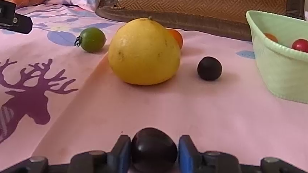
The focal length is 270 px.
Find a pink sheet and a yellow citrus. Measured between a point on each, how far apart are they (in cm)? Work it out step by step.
Pink sheet: pixel (231, 106), depth: about 22.2 cm
Yellow citrus: pixel (143, 52), depth: about 21.6 cm
Gap in the image plane: about 8.7 cm
Depth gap = 22.2 - 21.6 = 0.6 cm
Distance = sqrt(gap in the image plane^2 + depth gap^2) = sqrt(8.7^2 + 0.6^2) = 8.7 cm
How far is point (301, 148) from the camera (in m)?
0.176
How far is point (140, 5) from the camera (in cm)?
49.3
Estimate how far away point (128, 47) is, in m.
0.218
